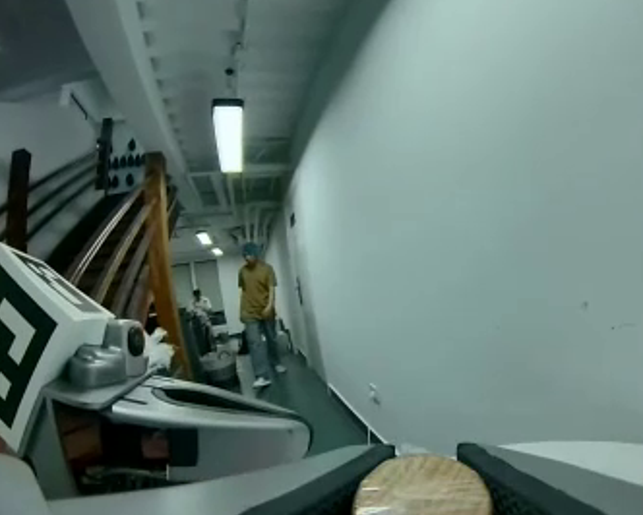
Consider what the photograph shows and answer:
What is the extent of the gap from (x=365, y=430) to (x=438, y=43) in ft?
7.160

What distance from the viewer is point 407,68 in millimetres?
949

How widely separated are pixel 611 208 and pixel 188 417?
1.939 feet

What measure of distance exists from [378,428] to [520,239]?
1.522m

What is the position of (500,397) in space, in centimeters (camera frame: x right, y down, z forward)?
(44.9, 36.5, 60.1)

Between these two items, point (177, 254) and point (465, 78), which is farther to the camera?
point (177, 254)

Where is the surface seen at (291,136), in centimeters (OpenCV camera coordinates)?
(-36.7, -132.1, 330.2)

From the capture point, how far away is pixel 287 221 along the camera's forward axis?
396.3 centimetres

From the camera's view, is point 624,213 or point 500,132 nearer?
point 624,213

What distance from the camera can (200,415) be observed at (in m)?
0.138

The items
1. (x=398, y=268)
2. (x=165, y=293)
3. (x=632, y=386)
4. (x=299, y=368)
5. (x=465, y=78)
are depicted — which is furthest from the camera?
(x=299, y=368)

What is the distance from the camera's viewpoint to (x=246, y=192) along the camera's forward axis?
442.7 centimetres

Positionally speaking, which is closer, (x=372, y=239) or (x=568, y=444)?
(x=568, y=444)

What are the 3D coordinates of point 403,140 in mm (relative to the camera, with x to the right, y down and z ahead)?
(272, -427, 1008)

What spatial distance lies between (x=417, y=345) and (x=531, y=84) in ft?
2.975

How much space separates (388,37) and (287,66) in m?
1.283

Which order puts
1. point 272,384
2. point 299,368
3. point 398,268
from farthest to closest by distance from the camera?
point 299,368, point 272,384, point 398,268

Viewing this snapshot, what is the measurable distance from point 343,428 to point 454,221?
1872 mm

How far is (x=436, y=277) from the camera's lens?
0.865 meters

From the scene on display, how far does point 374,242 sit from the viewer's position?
1.331 meters

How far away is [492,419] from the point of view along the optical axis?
629 mm

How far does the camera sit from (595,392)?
34.1 cm

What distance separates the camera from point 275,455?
14.5 cm
